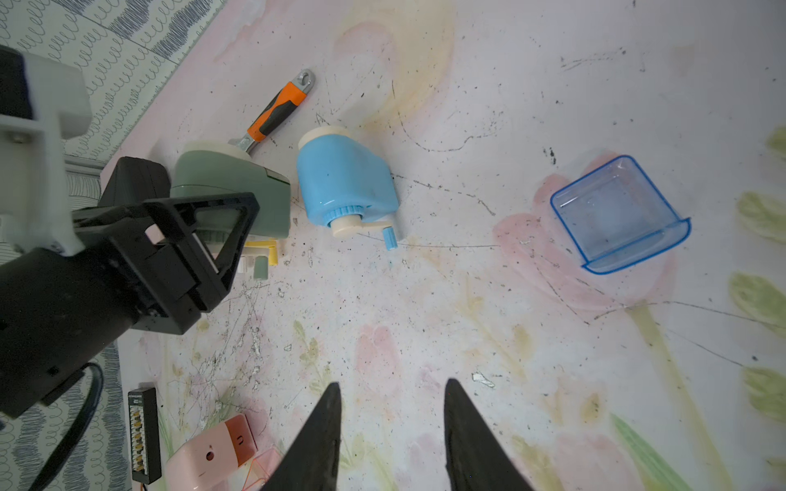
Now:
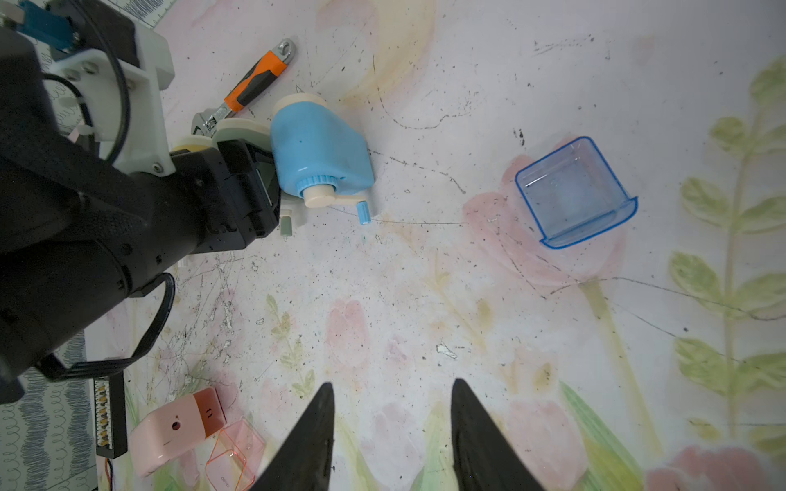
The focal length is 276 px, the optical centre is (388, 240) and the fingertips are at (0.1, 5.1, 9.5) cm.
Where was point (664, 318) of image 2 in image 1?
[728, 346]
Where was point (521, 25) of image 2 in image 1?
[545, 42]
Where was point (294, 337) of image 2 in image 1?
[323, 364]
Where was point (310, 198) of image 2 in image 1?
[338, 229]
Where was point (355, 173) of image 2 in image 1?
[381, 200]
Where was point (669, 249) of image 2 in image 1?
[727, 270]
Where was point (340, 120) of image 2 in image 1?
[363, 148]
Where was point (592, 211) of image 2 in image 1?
[635, 231]
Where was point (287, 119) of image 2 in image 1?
[313, 153]
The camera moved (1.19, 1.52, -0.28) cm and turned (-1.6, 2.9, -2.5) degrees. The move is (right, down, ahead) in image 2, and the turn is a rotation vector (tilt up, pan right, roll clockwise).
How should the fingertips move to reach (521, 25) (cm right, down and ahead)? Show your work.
In image 1: (545, 42)
Lens distortion: small, but non-square pixels can throw off triangulation
Depth by eye: about 22.0 cm
Right of the camera: about 10.6 cm
Down from the camera: about -16.0 cm
Offset = (right, down, depth) - fingertips = (10.6, -16.0, 22.0) - (0.1, 5.1, 9.5) = (10.5, -21.1, 12.5) cm
Between the fingers? no
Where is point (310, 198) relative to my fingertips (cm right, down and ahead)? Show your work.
In image 1: (338, 229)
Lens distortion: small, but non-square pixels can throw off triangulation
Depth by eye: about 22.1 cm
Right of the camera: about -6.2 cm
Down from the camera: about -3.1 cm
Offset = (right, down, depth) - fingertips = (-6.2, -3.1, 22.1) - (0.1, 5.1, 9.5) = (-6.3, -8.2, 12.6) cm
Between the fingers? no
